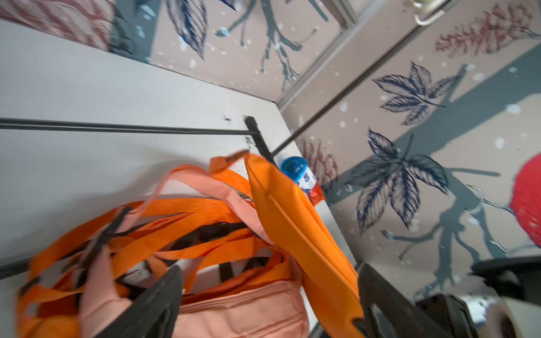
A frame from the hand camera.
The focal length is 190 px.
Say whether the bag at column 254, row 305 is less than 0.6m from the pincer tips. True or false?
True.
